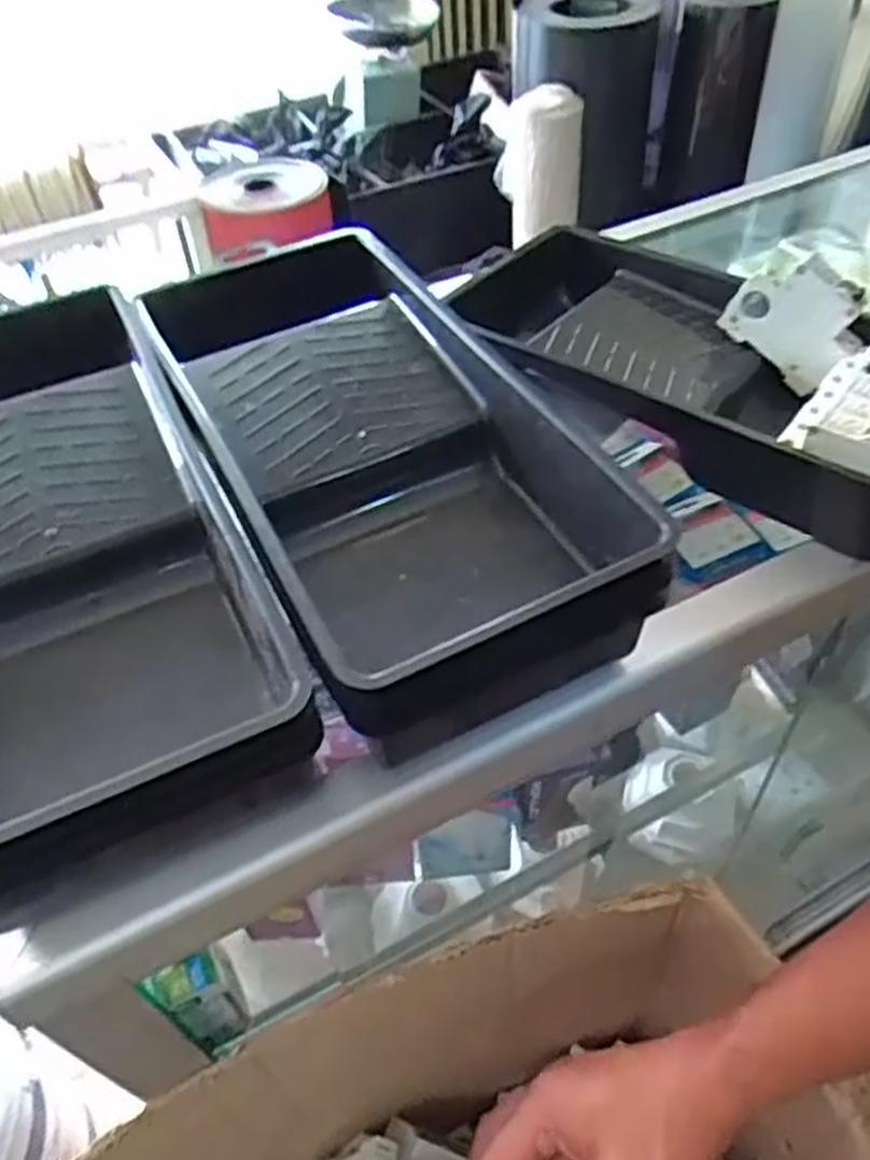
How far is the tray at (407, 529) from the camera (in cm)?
44.2
